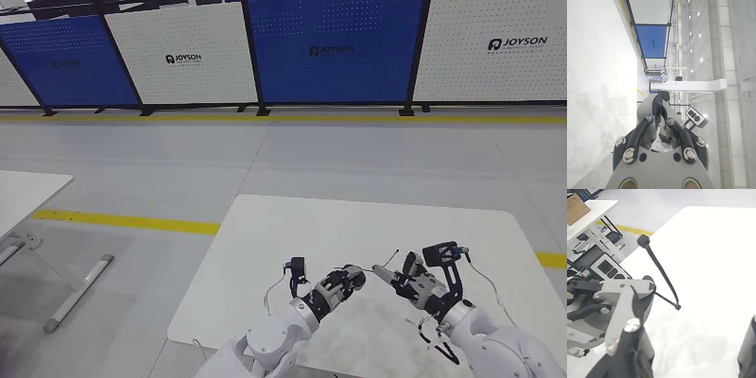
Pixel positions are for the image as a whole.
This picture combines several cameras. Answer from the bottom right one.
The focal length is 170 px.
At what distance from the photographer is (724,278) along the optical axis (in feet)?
1.166

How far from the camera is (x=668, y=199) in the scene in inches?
104.98

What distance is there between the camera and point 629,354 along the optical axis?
81mm

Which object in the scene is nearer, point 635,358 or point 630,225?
point 635,358

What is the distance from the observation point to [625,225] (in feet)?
9.378

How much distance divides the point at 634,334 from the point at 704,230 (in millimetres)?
478

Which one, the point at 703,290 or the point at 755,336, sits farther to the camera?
the point at 703,290

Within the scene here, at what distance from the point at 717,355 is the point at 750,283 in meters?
0.155

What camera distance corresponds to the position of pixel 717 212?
51.7 cm

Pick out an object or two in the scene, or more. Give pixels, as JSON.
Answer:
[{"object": "zip tie", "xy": [660, 268]}]

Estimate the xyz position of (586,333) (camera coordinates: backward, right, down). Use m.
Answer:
(-0.210, -0.073, 0.053)

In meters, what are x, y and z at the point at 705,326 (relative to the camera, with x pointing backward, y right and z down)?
(-0.318, 0.088, 0.084)

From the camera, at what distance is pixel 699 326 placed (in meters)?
0.325

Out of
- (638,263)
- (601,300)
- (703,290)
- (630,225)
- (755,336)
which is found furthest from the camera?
(630,225)

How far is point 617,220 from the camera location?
10.410 ft

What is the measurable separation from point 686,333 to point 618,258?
1.612 m

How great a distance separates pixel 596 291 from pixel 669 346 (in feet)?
0.684

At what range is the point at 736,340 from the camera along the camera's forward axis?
0.876 feet
